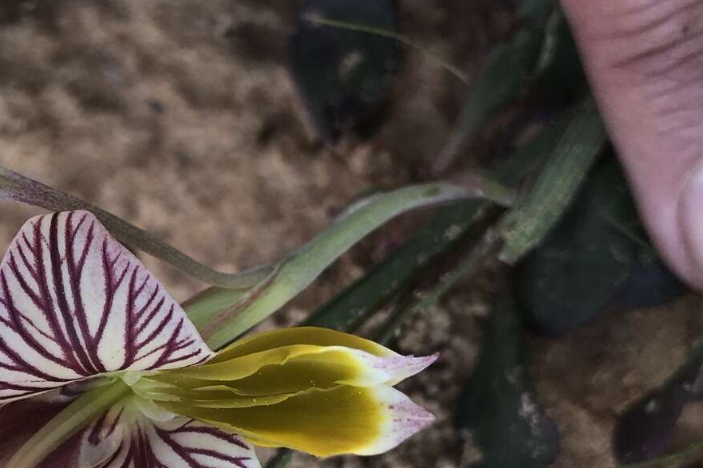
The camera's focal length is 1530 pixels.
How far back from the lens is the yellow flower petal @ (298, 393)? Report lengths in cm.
11.4
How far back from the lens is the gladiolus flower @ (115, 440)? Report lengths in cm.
12.5
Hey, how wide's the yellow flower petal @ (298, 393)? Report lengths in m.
0.009
